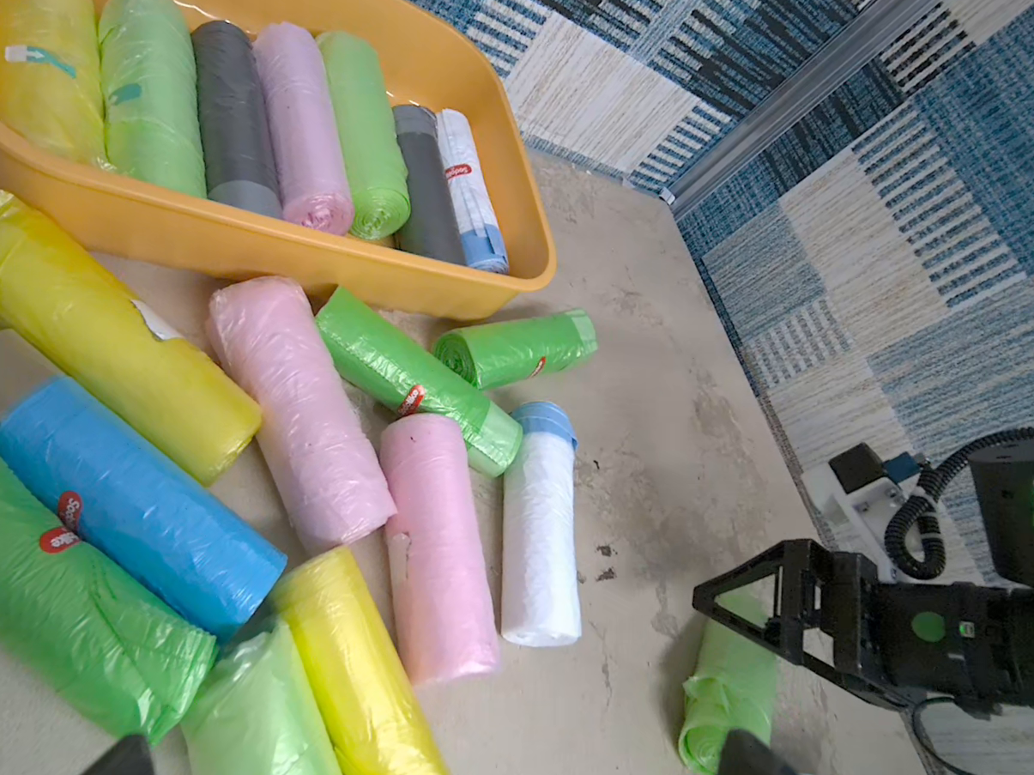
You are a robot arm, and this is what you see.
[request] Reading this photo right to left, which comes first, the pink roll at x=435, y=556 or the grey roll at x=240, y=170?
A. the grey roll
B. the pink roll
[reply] B
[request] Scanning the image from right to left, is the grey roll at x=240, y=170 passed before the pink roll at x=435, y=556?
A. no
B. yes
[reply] A
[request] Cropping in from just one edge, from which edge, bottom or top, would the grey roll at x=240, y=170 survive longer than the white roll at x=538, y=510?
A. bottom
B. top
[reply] A
